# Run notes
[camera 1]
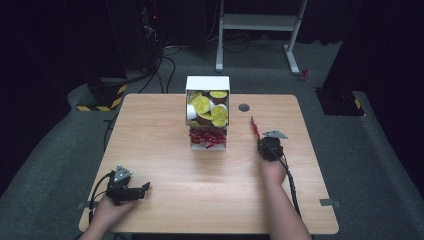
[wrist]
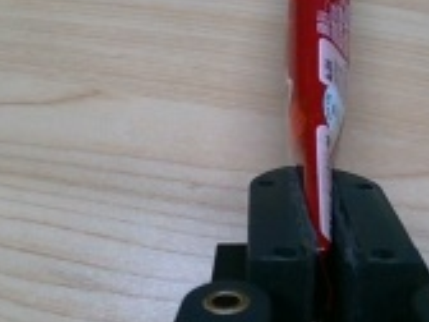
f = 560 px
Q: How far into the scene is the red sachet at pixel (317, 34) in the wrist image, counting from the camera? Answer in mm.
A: 115 mm
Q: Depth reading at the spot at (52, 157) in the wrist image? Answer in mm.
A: 145 mm
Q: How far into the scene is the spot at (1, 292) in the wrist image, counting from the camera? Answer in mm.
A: 122 mm
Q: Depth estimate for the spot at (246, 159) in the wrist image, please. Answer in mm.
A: 140 mm
